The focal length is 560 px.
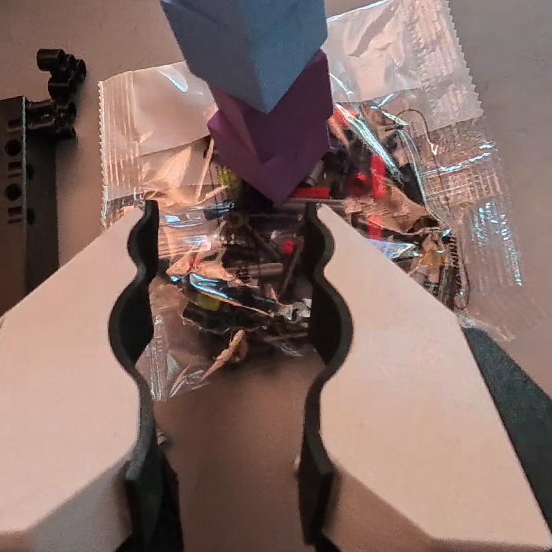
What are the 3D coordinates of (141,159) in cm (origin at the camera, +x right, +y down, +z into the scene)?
(-4.9, -4.1, 19.3)

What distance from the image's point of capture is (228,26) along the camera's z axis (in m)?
0.11

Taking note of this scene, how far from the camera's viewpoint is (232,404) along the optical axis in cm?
17.0

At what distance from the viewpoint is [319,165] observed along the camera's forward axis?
0.610 feet

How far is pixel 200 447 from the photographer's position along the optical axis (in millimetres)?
166

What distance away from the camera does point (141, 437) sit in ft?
0.24

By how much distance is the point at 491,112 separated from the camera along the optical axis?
194mm

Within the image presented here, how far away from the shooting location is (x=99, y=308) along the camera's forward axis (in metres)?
0.10

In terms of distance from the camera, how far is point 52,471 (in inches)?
2.67

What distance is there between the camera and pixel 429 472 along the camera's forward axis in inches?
2.82
